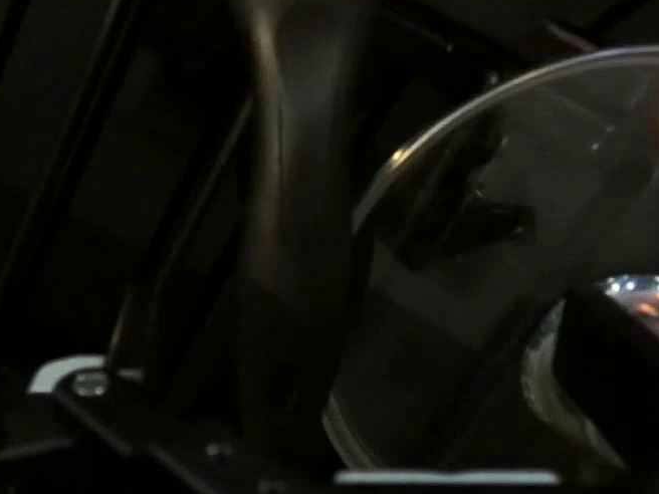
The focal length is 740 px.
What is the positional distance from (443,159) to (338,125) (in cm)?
7.7

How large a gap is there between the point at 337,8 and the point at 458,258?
0.403 feet

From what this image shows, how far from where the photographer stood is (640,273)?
0.290 meters

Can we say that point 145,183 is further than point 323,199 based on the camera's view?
Yes

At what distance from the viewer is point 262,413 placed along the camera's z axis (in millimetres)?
211

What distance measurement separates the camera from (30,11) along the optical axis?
272 mm

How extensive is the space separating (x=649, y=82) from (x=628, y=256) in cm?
6.9

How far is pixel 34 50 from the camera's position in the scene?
0.914 feet

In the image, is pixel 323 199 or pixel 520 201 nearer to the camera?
pixel 323 199

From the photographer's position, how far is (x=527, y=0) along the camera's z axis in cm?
25.7

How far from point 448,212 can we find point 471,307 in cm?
3.9

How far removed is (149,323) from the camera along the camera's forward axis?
13.8 centimetres

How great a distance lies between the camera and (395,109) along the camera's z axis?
27.7cm

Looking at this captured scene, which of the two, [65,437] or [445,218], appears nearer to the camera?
[65,437]

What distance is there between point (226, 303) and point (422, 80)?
0.371 feet

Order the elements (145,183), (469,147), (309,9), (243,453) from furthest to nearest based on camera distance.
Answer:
1. (145,183)
2. (469,147)
3. (309,9)
4. (243,453)

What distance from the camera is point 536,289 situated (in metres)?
0.286

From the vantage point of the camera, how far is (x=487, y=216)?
0.272m

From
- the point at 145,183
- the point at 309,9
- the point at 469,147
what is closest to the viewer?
the point at 309,9

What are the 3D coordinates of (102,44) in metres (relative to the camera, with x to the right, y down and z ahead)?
(-0.070, -0.063, 0.220)

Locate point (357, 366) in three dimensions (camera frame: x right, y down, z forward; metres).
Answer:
(0.010, 0.045, 0.283)

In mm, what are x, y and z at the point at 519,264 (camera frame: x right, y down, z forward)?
(68, 6, 281)
